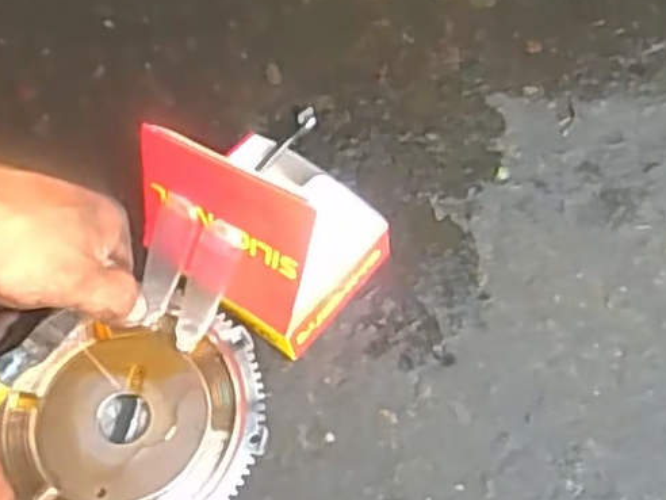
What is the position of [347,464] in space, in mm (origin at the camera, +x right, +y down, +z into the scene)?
(10, 143, 589)

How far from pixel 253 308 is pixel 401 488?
0.15 meters

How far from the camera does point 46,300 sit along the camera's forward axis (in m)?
0.41

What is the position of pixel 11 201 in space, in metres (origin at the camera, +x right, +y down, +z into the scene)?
(-0.142, -0.021, 0.406)

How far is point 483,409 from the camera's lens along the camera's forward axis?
0.60 meters

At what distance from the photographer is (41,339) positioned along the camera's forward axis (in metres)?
0.44

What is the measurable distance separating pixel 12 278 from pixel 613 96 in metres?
0.50

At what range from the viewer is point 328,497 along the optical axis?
0.58 m

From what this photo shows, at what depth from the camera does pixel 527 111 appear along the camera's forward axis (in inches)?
27.58

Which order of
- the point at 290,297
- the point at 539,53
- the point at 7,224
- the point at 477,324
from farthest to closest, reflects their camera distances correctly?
the point at 539,53 > the point at 477,324 > the point at 290,297 > the point at 7,224

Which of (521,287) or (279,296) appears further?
(521,287)

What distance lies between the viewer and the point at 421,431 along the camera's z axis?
59.6 cm

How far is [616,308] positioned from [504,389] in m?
0.10

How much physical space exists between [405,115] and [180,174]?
217 mm

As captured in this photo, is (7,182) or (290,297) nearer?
(7,182)

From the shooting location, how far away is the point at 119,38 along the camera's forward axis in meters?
0.76

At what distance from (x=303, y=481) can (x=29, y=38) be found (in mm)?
437

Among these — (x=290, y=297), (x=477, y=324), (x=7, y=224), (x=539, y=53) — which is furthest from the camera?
(x=539, y=53)

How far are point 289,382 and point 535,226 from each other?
21.8cm

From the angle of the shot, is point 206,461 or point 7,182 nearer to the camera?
point 7,182

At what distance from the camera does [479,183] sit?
0.68 metres

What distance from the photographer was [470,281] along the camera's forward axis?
2.107ft

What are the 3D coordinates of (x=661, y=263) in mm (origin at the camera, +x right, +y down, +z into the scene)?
(243, 10, 640)
